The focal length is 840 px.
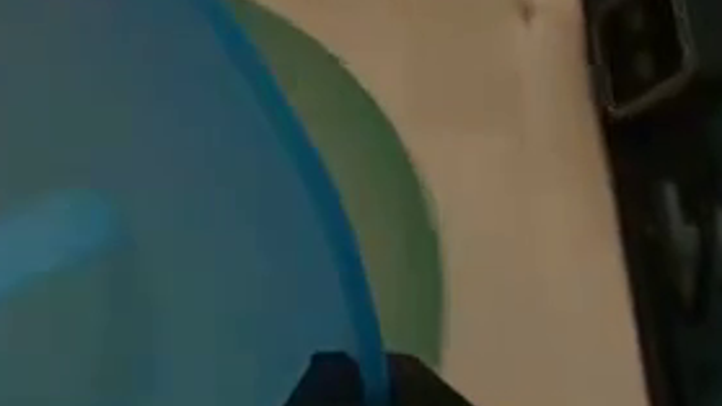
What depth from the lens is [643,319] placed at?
1.008ft

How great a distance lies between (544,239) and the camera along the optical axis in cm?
30.6

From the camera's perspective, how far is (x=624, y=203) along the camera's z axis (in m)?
0.32

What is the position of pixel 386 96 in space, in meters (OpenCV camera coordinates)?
(0.009, -0.038, 0.307)

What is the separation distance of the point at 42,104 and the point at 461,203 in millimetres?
186

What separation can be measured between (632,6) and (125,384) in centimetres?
23.1

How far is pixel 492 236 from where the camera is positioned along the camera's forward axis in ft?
0.99

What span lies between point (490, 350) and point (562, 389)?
0.03 meters

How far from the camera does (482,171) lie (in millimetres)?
308

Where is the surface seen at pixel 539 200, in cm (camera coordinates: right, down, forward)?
(6.4, -0.1, 31.0)

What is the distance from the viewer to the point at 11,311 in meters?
0.15

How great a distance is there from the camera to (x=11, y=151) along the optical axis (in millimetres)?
145

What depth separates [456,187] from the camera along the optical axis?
0.996 feet

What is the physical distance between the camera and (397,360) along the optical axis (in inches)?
4.04

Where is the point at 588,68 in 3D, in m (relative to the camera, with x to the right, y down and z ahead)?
(0.087, -0.051, 0.332)
